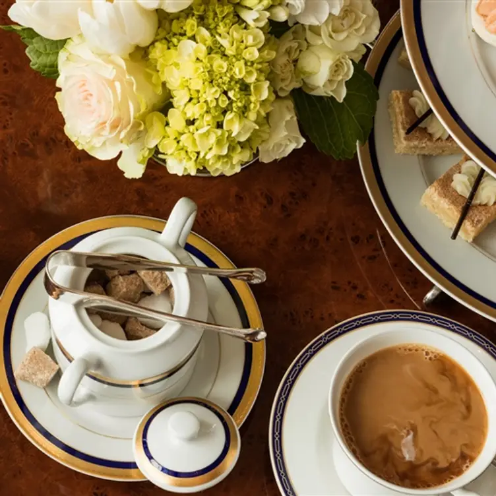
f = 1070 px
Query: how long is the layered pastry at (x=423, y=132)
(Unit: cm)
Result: It comes to about 5.1cm.
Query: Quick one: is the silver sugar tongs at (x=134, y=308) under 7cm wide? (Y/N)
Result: Y
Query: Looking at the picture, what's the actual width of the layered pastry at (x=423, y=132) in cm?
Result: Somewhere near 3.3cm.
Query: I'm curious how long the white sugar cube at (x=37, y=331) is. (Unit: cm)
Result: Approximately 2.2cm.
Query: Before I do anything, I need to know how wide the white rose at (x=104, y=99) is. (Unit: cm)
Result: 6.8cm, roughly.
